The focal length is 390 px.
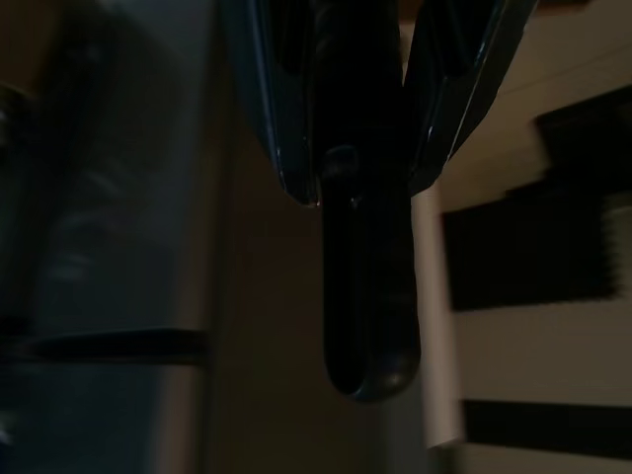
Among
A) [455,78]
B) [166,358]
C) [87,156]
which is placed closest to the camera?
[455,78]

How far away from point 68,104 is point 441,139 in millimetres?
1023

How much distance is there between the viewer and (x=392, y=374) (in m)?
0.067

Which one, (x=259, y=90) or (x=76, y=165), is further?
(x=76, y=165)

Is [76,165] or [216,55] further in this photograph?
[76,165]

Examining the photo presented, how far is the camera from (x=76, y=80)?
878 millimetres

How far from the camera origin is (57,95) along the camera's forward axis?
2.812ft

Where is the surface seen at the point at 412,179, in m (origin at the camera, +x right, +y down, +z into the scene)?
(0.020, -0.013, 0.082)

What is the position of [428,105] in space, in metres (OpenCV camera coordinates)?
(0.020, -0.025, 0.071)

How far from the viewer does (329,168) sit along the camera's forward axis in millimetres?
78

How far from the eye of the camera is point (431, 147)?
0.252ft

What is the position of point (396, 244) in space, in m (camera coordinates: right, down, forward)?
(0.014, 0.000, 0.071)

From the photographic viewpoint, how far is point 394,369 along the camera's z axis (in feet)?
0.218

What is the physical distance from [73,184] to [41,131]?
0.177m

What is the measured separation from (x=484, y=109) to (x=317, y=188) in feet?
0.119

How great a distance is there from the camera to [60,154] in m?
0.866

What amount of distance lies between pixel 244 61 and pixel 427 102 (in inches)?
1.30

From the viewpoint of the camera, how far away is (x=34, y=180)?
0.891 meters

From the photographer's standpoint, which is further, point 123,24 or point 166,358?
point 123,24

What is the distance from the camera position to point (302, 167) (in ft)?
0.264

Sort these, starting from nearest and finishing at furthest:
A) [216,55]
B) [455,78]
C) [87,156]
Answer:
1. [455,78]
2. [216,55]
3. [87,156]

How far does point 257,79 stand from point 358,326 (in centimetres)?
4.5

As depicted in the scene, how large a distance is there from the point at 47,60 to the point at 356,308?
1.003 metres
